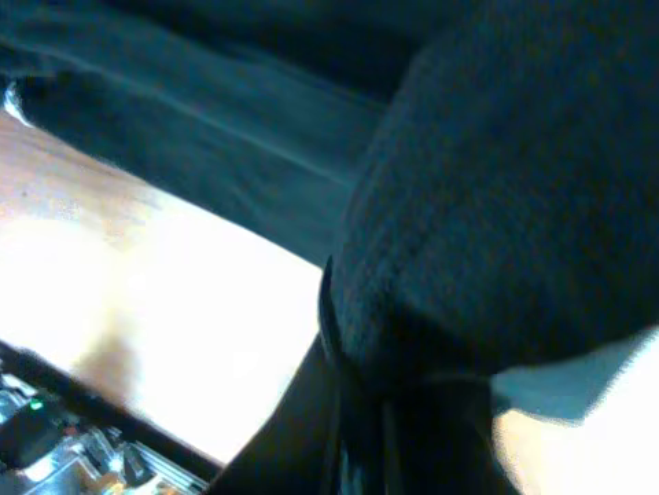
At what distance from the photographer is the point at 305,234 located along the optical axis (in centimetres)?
18.3

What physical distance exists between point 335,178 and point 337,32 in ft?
0.151

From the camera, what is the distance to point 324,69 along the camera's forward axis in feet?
0.447

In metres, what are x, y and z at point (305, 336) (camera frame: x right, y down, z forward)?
(-0.013, 0.049, 0.248)

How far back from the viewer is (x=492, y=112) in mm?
100

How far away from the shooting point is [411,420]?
6.1 cm

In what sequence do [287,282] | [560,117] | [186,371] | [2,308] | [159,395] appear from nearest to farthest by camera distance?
1. [560,117]
2. [287,282]
3. [186,371]
4. [159,395]
5. [2,308]

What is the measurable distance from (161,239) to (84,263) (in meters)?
0.116

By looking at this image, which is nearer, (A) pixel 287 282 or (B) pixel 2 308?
(A) pixel 287 282

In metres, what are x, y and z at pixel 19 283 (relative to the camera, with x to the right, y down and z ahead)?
(-0.303, 0.036, 0.457)

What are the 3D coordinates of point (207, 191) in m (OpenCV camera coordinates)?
(-0.053, -0.024, 0.199)

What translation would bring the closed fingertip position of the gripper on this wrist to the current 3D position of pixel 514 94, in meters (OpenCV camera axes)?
(0.036, -0.070, 0.004)

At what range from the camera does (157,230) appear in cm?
27.1

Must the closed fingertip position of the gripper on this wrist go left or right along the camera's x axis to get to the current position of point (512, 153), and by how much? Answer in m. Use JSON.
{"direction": "right", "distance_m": 0.035}

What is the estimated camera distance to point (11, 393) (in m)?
0.593

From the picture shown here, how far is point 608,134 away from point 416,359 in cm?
6.9

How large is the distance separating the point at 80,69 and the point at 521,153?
0.187 metres

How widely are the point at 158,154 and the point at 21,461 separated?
49.0 cm

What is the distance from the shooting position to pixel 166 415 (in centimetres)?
44.4

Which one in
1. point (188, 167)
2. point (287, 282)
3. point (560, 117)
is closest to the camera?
point (560, 117)

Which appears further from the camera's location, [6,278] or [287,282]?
[6,278]

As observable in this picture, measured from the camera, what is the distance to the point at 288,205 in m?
0.181

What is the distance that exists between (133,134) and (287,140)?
89 mm

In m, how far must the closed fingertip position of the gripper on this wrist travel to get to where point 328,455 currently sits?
0.035

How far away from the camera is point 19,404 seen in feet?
1.882

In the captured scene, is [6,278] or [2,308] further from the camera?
[2,308]

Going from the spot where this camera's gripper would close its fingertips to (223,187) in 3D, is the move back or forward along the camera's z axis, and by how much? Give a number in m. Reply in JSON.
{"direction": "forward", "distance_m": 0.099}
